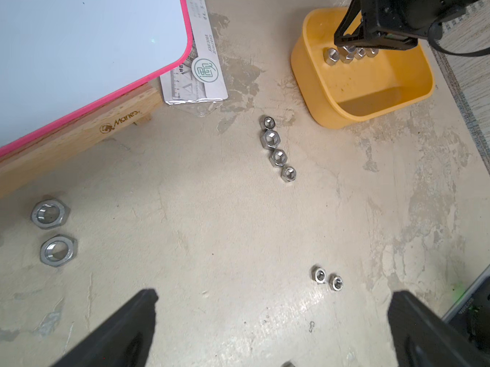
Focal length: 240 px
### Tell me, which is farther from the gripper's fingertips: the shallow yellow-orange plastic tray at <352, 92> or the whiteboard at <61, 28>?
The shallow yellow-orange plastic tray.

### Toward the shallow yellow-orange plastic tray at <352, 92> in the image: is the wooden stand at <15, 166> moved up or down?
Up.

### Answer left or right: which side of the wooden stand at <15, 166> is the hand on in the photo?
Right.

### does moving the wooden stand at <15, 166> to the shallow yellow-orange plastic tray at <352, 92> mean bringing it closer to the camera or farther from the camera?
Farther.

